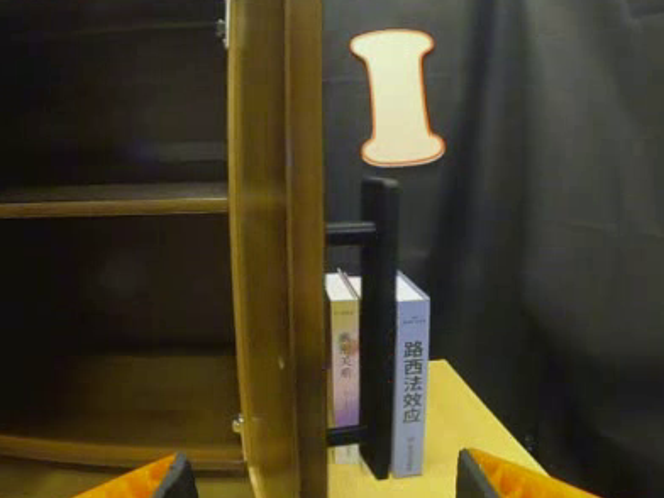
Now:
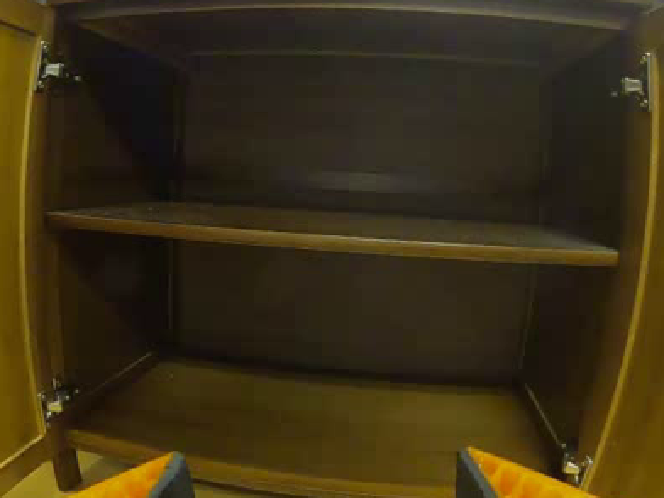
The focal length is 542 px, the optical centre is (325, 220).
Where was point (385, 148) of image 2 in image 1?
[90, 123]
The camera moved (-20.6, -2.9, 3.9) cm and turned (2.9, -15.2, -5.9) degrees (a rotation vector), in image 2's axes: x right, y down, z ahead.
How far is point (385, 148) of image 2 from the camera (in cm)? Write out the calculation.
In image 1: (90, 123)
Lens distortion: too large to triangulate
Depth by eye ≈ 75.2 cm
